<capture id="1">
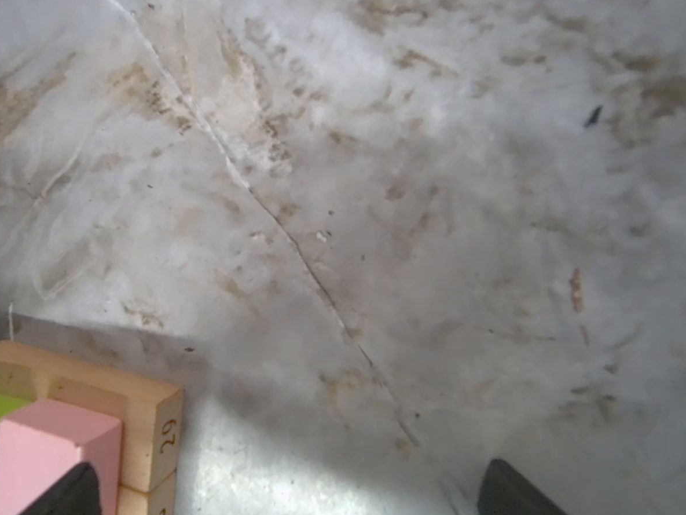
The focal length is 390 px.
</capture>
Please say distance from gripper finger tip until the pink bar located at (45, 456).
Roughly 0.063 meters.
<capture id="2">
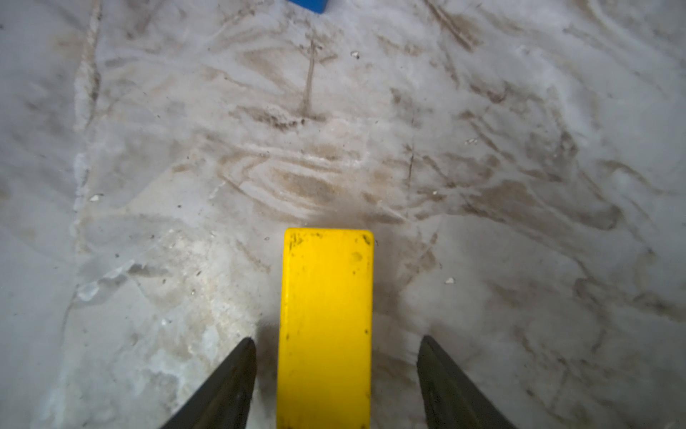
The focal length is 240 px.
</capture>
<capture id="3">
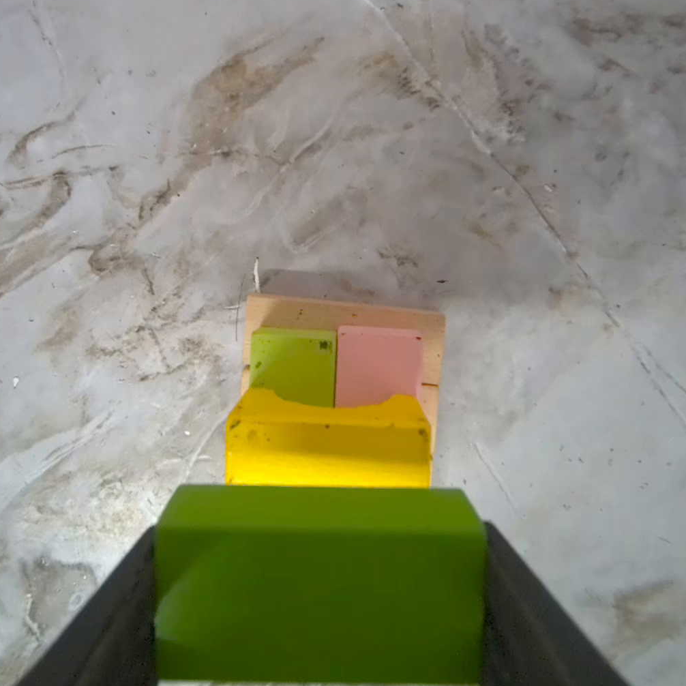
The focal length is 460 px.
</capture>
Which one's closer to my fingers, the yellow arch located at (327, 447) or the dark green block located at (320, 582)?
The dark green block.
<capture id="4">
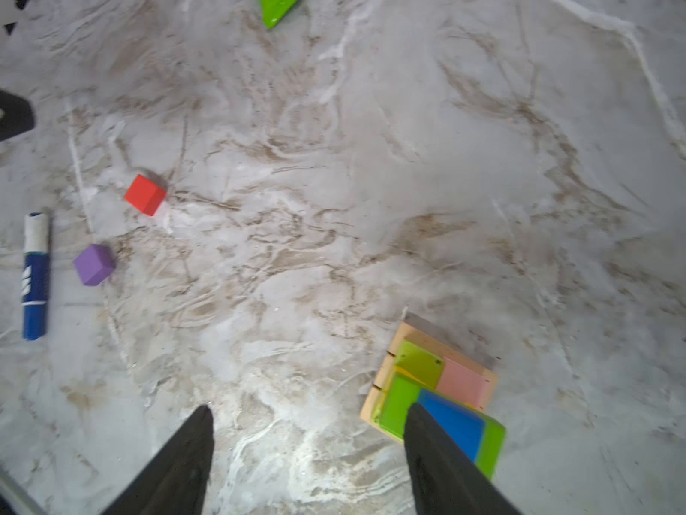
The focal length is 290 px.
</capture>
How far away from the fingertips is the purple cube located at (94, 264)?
Roughly 0.300 meters.
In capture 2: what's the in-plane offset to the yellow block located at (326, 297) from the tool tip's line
Left 0.003 meters, up 0.026 meters.
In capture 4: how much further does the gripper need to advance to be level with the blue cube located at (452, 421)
Roughly 0.031 meters.
